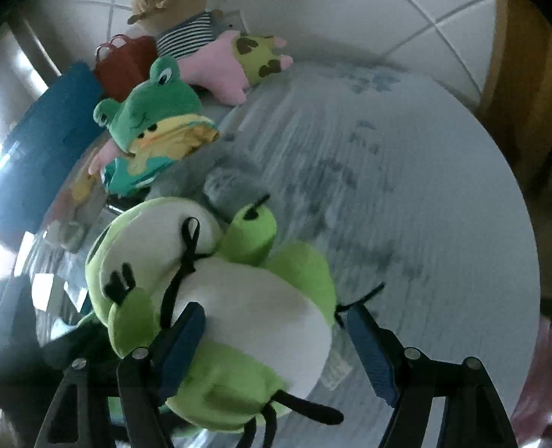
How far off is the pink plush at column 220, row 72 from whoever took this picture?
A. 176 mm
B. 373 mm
B. 373 mm
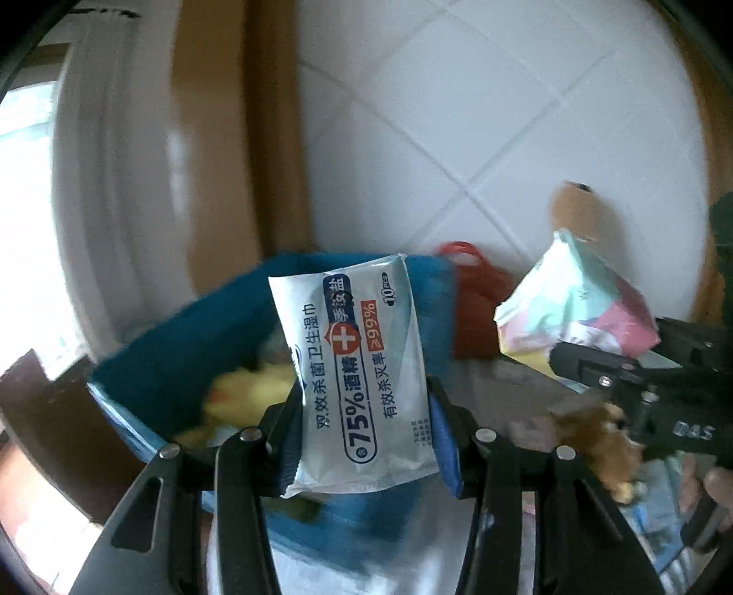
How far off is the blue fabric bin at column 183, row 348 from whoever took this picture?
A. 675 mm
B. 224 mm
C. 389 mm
C. 389 mm
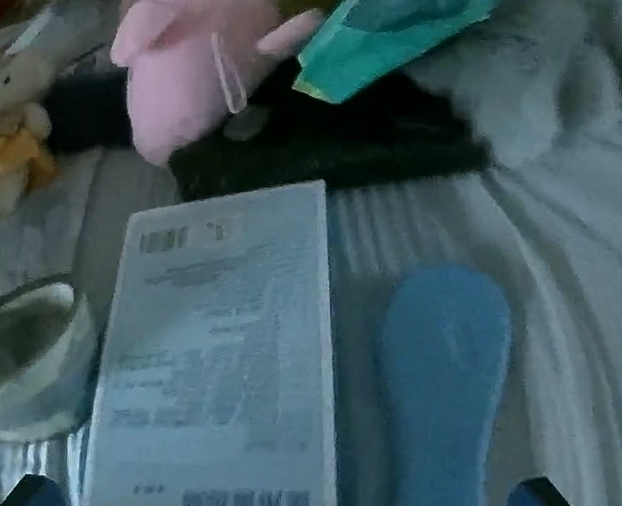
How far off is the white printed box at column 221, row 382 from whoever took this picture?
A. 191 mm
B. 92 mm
A. 191 mm
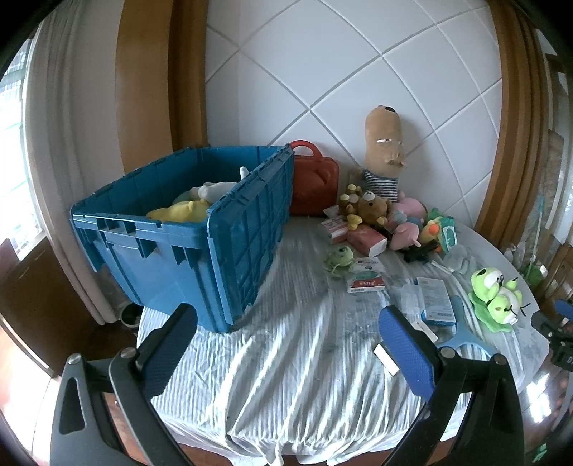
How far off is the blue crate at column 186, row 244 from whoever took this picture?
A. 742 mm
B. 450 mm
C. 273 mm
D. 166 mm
C. 273 mm
